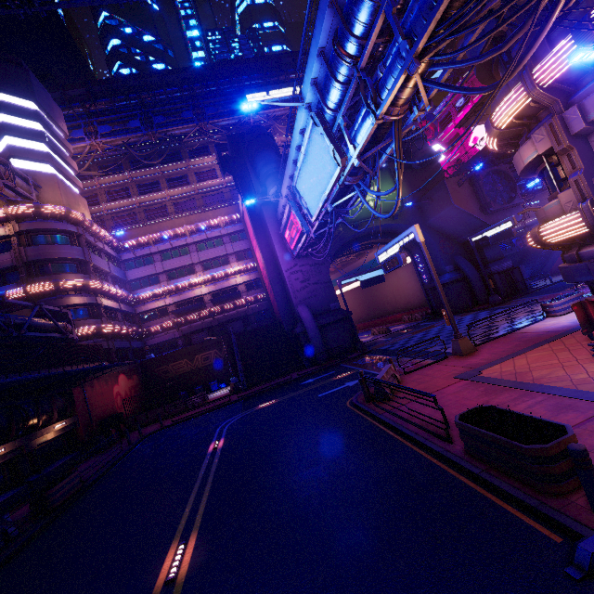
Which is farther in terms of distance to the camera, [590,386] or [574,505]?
[590,386]

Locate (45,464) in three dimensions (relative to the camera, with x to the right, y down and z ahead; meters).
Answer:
(-15.51, 10.35, 18.34)

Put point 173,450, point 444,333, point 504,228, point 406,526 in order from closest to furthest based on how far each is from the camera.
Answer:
1. point 406,526
2. point 173,450
3. point 444,333
4. point 504,228

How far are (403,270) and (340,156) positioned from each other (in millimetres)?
31506

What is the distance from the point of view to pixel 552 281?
3108cm

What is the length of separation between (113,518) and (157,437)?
11.5 meters

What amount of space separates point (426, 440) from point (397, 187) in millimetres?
10298

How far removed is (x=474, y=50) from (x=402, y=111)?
3675 millimetres

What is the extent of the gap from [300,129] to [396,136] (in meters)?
7.29

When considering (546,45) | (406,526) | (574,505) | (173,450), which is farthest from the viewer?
(173,450)

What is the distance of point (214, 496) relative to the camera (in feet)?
30.8

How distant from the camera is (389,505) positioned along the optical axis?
633 cm

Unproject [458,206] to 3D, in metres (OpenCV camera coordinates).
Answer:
(16.00, -8.94, 29.34)

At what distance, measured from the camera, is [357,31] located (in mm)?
10906

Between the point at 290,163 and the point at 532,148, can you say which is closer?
the point at 532,148

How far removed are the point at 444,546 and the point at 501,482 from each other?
5.67ft

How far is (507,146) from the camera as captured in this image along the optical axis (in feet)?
42.8

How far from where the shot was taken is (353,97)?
13992 millimetres

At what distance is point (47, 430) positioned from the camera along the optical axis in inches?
714

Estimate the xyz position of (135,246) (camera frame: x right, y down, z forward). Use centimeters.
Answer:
(-2250, -707, 4150)

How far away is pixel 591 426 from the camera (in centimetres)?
638

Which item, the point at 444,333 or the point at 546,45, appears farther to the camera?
the point at 444,333

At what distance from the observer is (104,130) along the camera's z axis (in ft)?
146
